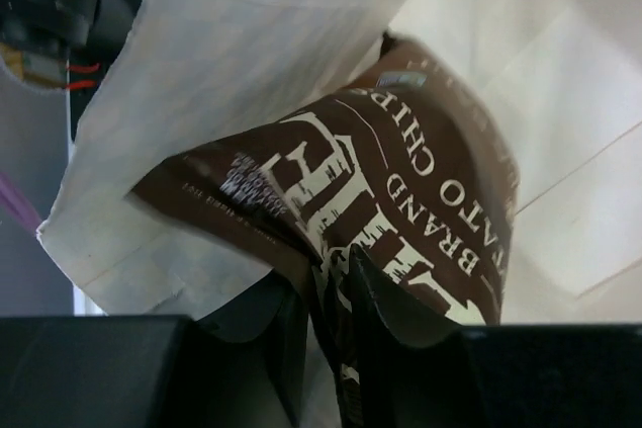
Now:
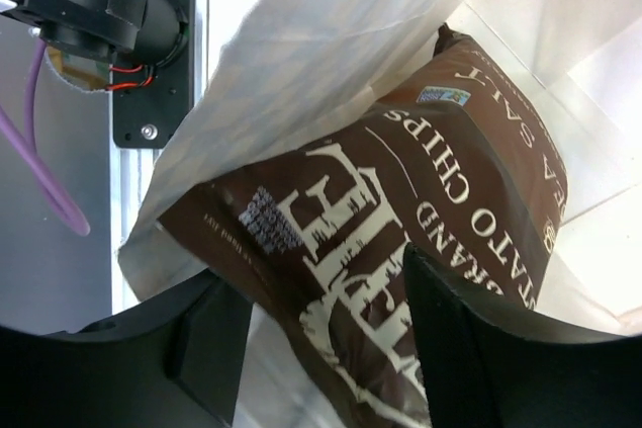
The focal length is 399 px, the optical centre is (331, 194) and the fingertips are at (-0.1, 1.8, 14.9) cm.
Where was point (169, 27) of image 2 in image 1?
[125, 24]
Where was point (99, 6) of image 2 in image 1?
out of view
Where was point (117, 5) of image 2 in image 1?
out of view
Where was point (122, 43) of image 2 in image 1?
[74, 37]
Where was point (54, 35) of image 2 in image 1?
[1, 30]
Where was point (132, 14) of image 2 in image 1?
[84, 7]
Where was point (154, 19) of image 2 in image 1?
[108, 15]
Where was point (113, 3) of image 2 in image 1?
out of view
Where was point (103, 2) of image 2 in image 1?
out of view
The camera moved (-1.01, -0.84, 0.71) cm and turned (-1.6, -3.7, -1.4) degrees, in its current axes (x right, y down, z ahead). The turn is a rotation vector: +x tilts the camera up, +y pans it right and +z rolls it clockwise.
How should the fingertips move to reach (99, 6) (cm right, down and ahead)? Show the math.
In image 1: out of view, so can't triangulate
Estimated depth ≈ 21.9 cm
Right of the camera ≈ -12.9 cm
Down from the camera ≈ -10.5 cm
From the fingertips = (right, down, depth) - fingertips = (-12.9, -10.5, 21.9) - (-0.1, 1.8, 14.9) = (-12.8, -12.3, 7.0) cm
Between the fingers? no
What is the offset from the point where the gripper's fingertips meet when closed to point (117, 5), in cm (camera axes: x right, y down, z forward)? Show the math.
In image 1: out of view, so can't triangulate
Estimated depth ≈ 22.7 cm
Right of the camera ≈ -12.4 cm
Down from the camera ≈ -10.9 cm
From the fingertips = (right, down, depth) - fingertips = (-12.4, -10.9, 22.7) - (-0.1, 1.8, 14.9) = (-12.3, -12.7, 7.8) cm
Between the fingers? no
